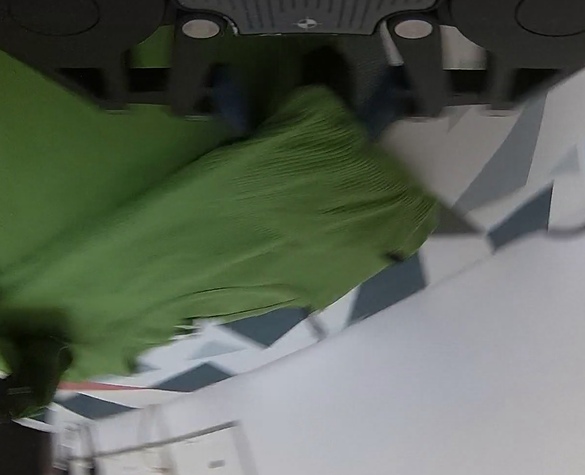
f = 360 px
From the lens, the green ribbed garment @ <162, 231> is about 20.9cm away.
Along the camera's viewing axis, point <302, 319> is 37.5cm out.
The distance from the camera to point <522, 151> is 27.4cm.
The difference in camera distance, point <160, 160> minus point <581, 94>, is -6.5cm.
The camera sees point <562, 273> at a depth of 35.9cm.
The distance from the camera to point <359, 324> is 43.3cm.
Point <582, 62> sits 5.3cm from the camera.
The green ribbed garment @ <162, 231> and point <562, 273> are 43.9cm apart.
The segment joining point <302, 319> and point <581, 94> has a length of 36.7cm.
